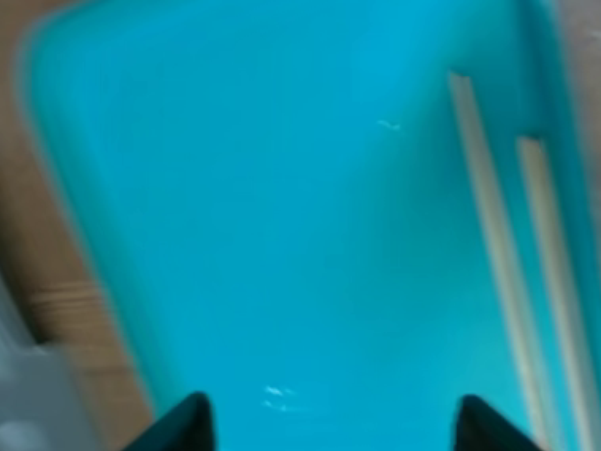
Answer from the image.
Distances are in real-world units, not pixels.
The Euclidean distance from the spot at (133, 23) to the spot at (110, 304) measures 19.7 cm.
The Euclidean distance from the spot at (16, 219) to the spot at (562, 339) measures 38.8 cm.
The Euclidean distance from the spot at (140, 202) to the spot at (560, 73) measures 26.3 cm.
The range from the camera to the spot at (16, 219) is 40.4 cm.
